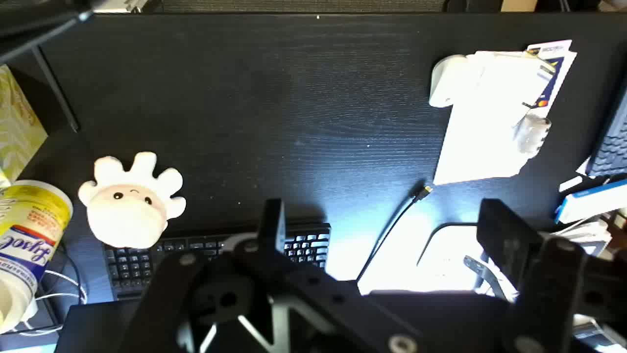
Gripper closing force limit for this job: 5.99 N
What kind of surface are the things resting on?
They are on a dark desk or table with a faint wood grain.
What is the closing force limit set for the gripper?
5.99 N
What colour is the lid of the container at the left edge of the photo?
White
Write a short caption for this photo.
A robot gripper reaches over a cluttered desk with a plush toy, a keyboard, a cable and some papers.
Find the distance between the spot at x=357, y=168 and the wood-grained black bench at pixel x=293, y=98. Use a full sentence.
As the crow flies, the spot at x=357, y=168 to the wood-grained black bench at pixel x=293, y=98 is 20.5 cm.
